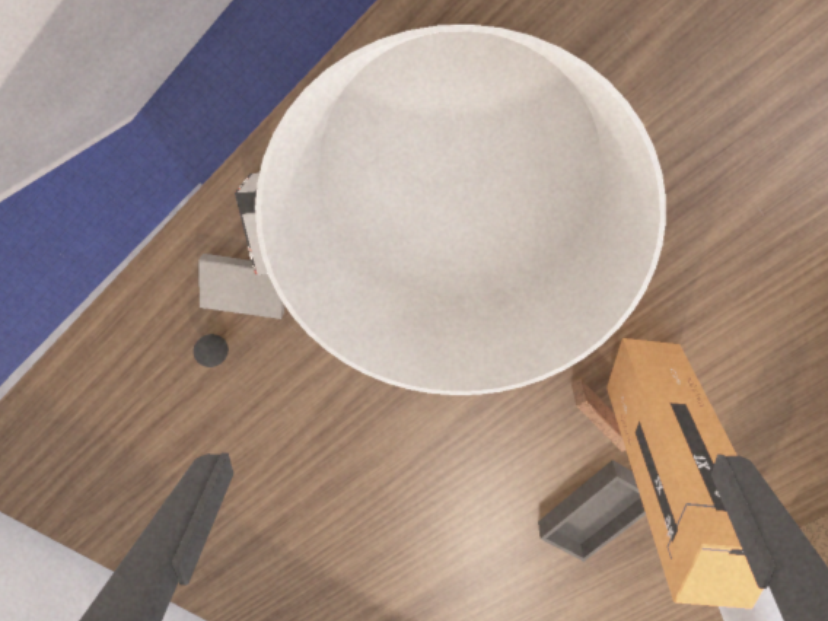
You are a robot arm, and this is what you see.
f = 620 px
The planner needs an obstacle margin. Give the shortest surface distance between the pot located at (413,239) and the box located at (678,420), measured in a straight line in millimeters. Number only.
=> 75
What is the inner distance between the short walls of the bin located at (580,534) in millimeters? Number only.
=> 95
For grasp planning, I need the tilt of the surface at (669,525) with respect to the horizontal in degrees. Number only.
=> 90
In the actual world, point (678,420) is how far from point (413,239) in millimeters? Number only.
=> 216
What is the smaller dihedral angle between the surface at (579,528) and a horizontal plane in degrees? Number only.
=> 0
